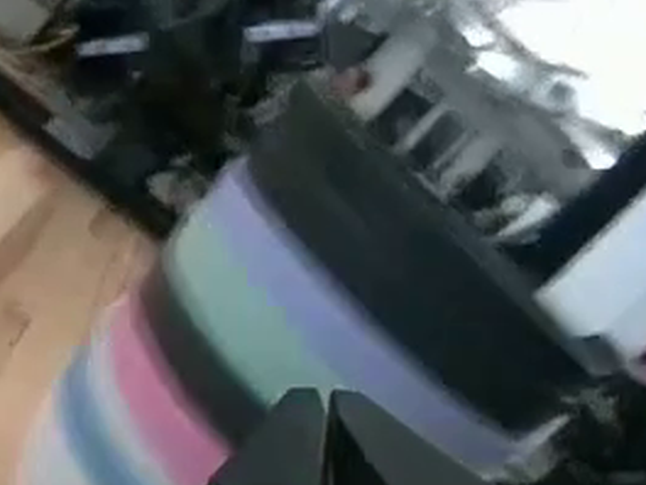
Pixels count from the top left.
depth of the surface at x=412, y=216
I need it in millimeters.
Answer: 215 mm
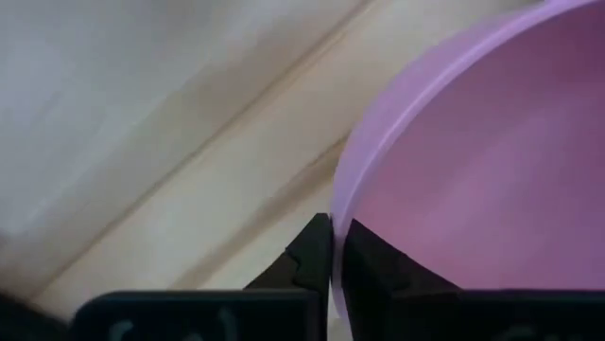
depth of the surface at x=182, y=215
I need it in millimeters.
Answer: 198 mm
